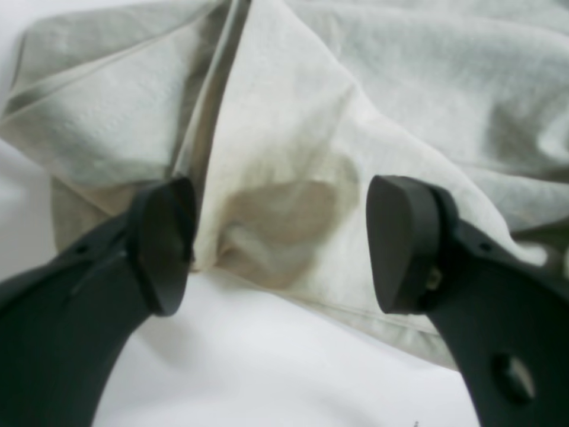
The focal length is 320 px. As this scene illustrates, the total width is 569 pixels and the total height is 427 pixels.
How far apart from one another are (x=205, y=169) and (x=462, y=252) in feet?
0.280

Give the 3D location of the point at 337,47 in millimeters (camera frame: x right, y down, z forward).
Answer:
(22, -70, 135)

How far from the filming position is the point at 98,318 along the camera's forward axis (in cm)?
7.1

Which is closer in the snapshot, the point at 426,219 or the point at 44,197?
the point at 426,219

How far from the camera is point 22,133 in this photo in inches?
4.28

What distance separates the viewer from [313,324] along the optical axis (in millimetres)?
149

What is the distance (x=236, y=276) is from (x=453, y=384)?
115 mm

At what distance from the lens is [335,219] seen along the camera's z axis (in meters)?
0.133

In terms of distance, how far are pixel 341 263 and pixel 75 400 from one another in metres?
0.101

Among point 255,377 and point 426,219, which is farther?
point 255,377

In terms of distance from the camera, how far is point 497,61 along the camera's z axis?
0.134 metres

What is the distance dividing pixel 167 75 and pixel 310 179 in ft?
0.223

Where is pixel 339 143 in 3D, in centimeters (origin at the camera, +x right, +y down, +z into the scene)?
(2.0, -2.6, 11.7)

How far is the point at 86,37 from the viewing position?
128mm

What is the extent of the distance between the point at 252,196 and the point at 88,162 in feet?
0.189

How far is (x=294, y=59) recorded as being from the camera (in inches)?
4.98

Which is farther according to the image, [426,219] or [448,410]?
[448,410]

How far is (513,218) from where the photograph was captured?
0.454 feet

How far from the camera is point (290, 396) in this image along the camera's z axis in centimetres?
14.8

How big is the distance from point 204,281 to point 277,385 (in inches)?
2.31

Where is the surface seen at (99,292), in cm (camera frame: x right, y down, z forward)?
(-4.0, 1.7, 7.0)
